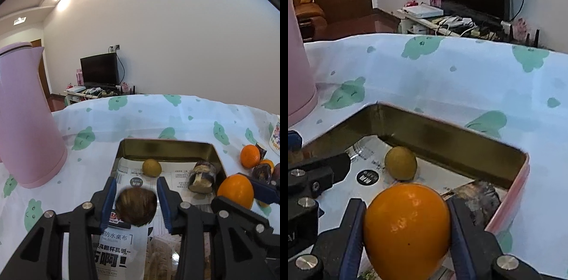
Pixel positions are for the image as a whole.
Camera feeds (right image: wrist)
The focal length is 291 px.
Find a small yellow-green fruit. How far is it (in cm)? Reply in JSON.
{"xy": [401, 164], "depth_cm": 22.8}
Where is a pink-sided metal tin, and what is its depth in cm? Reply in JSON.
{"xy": [514, 185], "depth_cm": 16.3}
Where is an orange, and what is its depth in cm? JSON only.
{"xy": [406, 242], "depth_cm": 9.7}
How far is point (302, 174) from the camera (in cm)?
12.9
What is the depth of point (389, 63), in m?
0.356
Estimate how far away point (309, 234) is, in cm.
10.1
